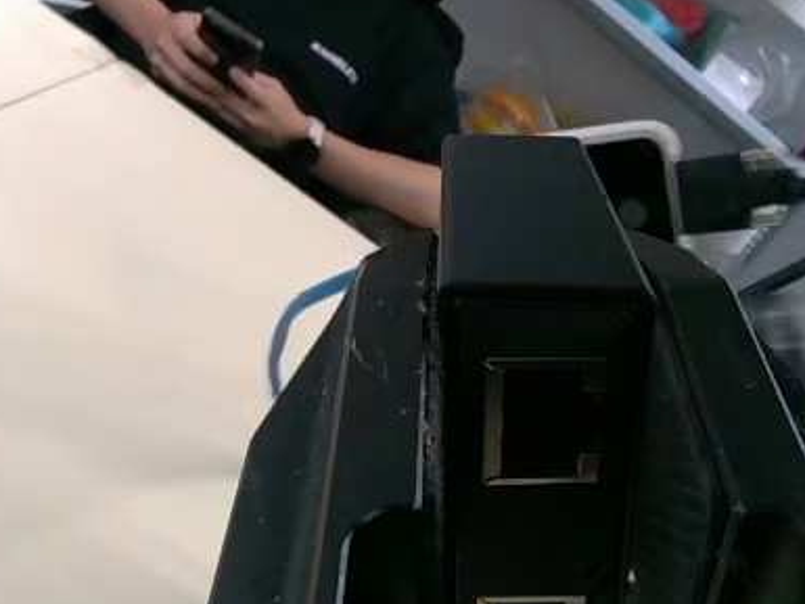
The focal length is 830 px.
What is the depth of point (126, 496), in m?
0.305
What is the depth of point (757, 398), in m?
0.062
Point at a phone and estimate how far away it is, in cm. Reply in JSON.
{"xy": [237, 49], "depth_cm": 89.3}
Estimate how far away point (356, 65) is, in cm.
112.7
